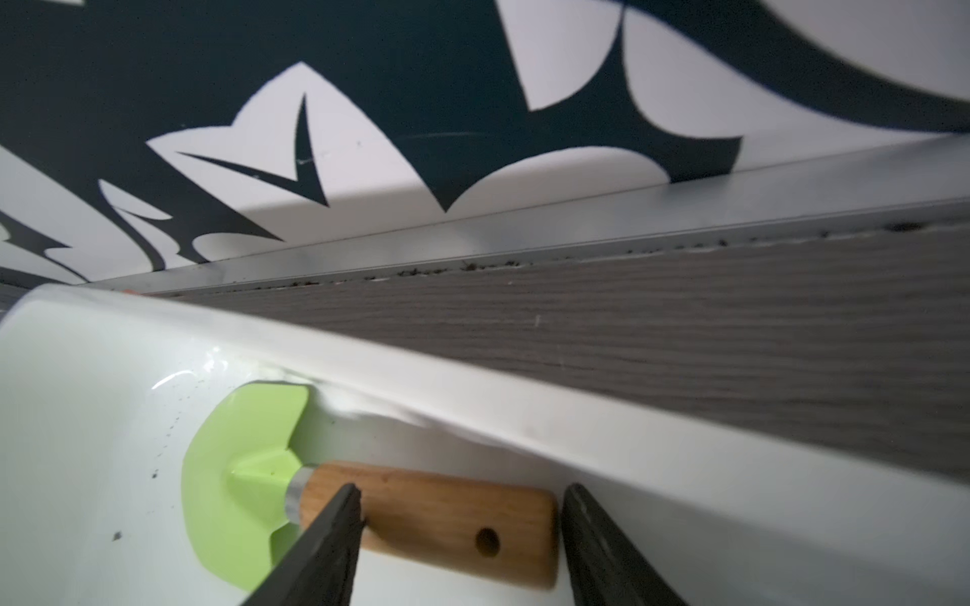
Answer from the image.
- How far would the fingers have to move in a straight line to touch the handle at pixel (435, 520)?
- 0.6 in
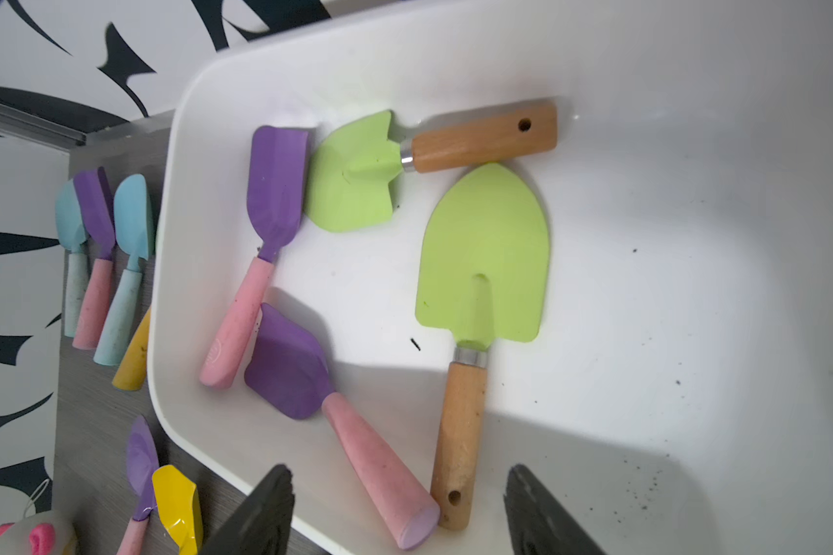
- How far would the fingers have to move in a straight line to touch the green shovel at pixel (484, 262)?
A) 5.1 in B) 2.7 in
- A
